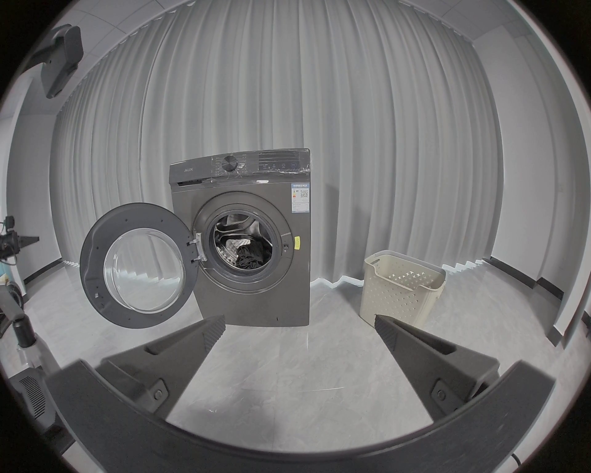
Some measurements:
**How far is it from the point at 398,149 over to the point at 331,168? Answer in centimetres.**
47.8cm.

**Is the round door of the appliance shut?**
No, the door is swung wide open.

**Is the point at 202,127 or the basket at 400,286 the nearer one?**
The basket at 400,286.

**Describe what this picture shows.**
A fisheye view past two dark gripper jaws shows an open front-loading washing machine with clothes inside and a pale laundry basket on a shiny floor, in front of a grey curtain.

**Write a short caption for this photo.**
Gripper facing an open washing machine

